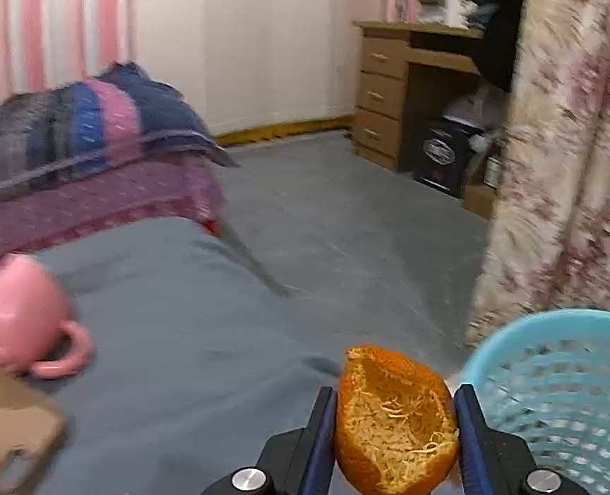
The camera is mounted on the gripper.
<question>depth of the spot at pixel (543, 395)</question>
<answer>12.7 inches</answer>
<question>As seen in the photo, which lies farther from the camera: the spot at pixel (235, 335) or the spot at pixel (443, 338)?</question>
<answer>the spot at pixel (443, 338)</answer>
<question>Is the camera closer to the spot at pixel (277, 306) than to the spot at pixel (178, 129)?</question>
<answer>yes</answer>
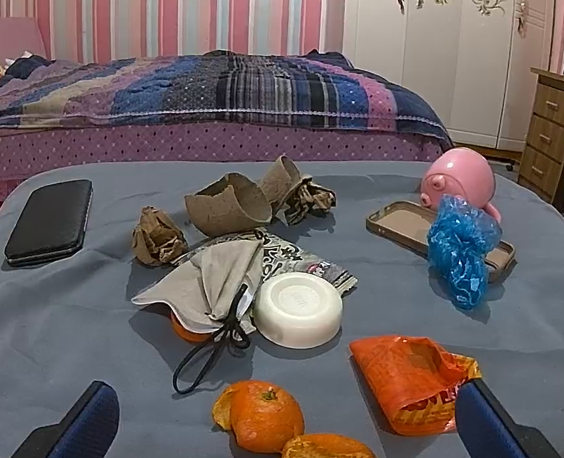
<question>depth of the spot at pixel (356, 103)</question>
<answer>45.7 inches</answer>
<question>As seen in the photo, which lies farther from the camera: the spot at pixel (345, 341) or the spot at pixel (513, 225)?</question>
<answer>the spot at pixel (513, 225)</answer>
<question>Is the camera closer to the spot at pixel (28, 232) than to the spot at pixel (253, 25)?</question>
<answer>yes</answer>
